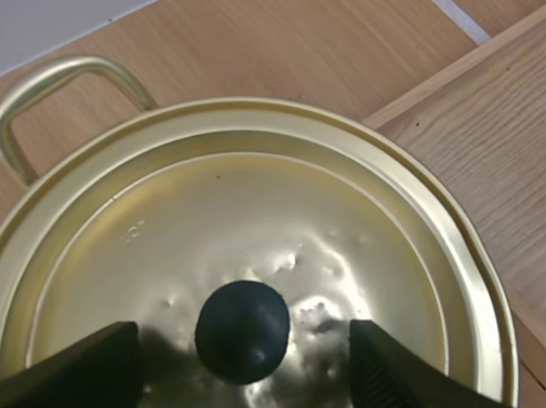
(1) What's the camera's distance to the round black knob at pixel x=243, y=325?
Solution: Depth: 10.3 centimeters.
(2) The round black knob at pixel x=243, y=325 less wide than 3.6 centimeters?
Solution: yep
